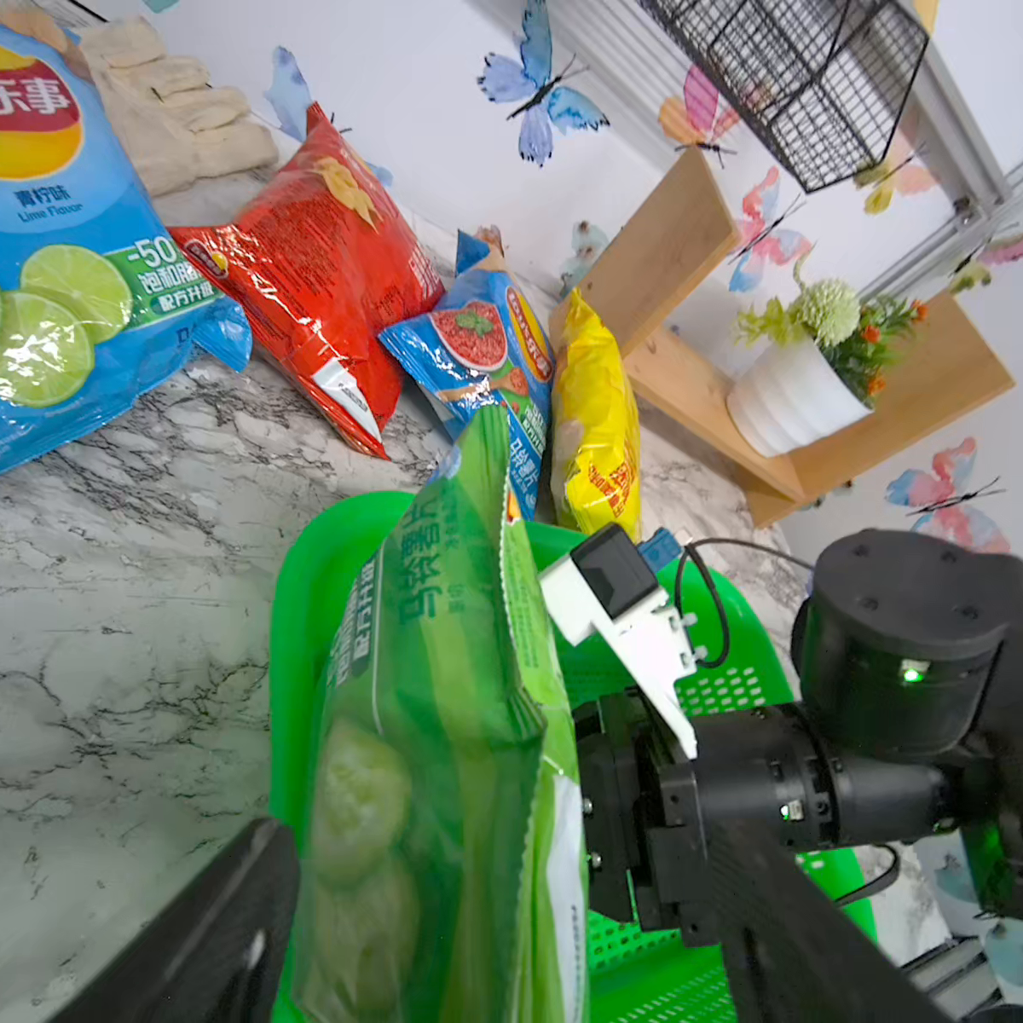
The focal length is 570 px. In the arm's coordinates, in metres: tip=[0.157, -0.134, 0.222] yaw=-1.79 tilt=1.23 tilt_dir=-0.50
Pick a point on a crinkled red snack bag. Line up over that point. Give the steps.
Crinkled red snack bag: pixel (320, 261)
Going straight down, the gripper lands at: (175, 936)
Offset right in the image ≈ -0.040 m (as if seen from straight overhead; perspective puts the point's pixel right of the landing spot)
Offset up in the image ≈ 0.308 m
Image right, in the arm's axes = (cos(yaw), sin(yaw)) = (cos(-1.79), sin(-1.79)) = (-0.217, -0.976)
Image up, in the arm's axes = (-sin(yaw), cos(yaw)) = (0.976, -0.217)
Move = offset right × image right + offset up × image up = -0.040 × (-0.217, -0.976) + 0.308 × (0.976, -0.217) = (0.309, -0.028) m
Goal = tip + move = (0.157, -0.134) + (0.309, -0.028) = (0.466, -0.162) m
Length of the move = √(0.309² + (-0.028)²) = 0.310 m
Already lined up (within 0.02 m)? 0.310 ≥ 0.02, so no
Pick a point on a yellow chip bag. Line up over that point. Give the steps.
Yellow chip bag: pixel (592, 438)
Going straight down, the gripper lands at: (175, 936)
Offset right in the image ≈ 0.167 m
Offset up in the image ≈ 0.281 m
Image right, in the arm's axes = (cos(yaw), sin(yaw)) = (cos(-1.79), sin(-1.79)) = (-0.217, -0.976)
Image up, in the arm's axes = (-sin(yaw), cos(yaw)) = (0.976, -0.217)
Move = offset right × image right + offset up × image up = 0.167 × (-0.217, -0.976) + 0.281 × (0.976, -0.217) = (0.238, -0.224) m
Goal = tip + move = (0.157, -0.134) + (0.238, -0.224) = (0.395, -0.358) m
Length of the move = √(0.238² + (-0.224)²) = 0.327 m
Already lined up (within 0.02 m)? 0.327 ≥ 0.02, so no
